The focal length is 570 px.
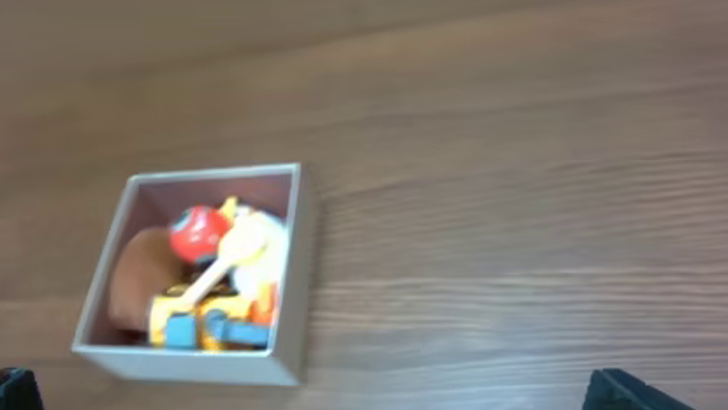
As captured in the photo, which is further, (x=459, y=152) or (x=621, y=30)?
(x=621, y=30)

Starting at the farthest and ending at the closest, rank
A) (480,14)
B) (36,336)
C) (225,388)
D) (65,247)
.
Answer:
(480,14), (65,247), (36,336), (225,388)

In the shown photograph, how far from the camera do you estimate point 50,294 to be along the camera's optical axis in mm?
642

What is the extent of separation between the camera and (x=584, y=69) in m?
0.679

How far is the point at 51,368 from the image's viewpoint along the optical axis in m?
0.587

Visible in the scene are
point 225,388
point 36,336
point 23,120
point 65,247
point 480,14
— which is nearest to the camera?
point 225,388

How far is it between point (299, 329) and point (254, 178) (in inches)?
6.37

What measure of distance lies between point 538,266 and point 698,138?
216mm

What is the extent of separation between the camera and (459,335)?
1.753 feet

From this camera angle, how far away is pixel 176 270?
55.0 centimetres

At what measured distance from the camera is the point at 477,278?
0.561 metres

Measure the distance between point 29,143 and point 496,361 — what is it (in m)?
0.716

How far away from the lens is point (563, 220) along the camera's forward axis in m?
0.579

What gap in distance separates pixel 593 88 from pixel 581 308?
26.6 centimetres

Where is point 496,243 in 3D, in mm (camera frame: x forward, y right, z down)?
(578, 128, 38)

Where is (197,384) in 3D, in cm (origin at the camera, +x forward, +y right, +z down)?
(55.1, -16.4, 17.7)

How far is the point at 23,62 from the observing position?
83.1cm

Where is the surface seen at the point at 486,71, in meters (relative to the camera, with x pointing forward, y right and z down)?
(0.706, 0.145, -0.162)

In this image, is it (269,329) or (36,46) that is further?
(36,46)

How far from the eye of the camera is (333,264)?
597 mm

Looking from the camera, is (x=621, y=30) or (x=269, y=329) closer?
(x=269, y=329)

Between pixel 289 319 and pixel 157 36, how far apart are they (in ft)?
1.658

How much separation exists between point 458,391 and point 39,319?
471 millimetres
